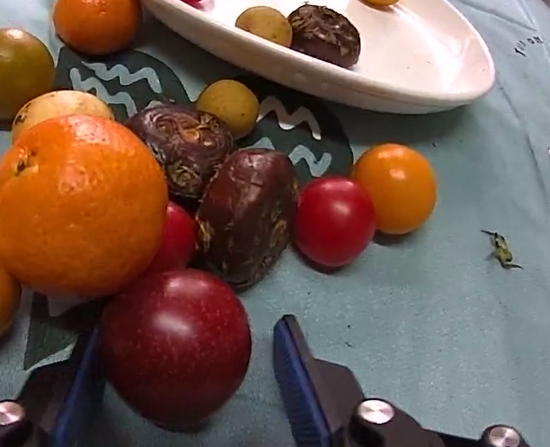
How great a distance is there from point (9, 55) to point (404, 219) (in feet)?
0.533

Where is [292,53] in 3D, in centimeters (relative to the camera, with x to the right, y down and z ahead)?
(0.8, -6.6, 16.6)

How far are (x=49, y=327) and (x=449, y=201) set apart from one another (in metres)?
0.177

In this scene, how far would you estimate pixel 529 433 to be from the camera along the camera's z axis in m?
0.139

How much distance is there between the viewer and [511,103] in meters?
0.282

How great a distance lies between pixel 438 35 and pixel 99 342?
309 millimetres

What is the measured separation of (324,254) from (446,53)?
216mm

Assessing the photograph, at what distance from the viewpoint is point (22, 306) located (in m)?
0.116

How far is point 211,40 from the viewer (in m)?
0.177

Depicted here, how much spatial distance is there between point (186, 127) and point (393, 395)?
4.52 inches

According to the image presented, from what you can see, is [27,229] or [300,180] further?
[300,180]

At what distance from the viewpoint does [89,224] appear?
8.6 centimetres

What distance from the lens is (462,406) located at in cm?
14.0

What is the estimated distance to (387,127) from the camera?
225 millimetres

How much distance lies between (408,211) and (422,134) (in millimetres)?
86

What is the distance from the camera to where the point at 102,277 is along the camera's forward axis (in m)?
0.092

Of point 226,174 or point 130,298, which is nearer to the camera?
point 130,298

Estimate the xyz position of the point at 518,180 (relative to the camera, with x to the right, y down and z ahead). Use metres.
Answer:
(0.143, -0.023, 0.232)

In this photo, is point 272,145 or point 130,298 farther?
point 272,145

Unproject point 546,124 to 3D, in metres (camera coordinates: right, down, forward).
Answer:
(0.202, -0.069, 0.278)

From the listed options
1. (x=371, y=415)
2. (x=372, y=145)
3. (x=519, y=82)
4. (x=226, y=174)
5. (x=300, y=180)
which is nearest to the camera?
(x=371, y=415)

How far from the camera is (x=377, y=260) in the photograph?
17.0 cm

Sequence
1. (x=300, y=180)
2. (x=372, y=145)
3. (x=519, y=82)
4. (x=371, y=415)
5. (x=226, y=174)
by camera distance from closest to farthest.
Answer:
(x=371, y=415)
(x=226, y=174)
(x=300, y=180)
(x=372, y=145)
(x=519, y=82)
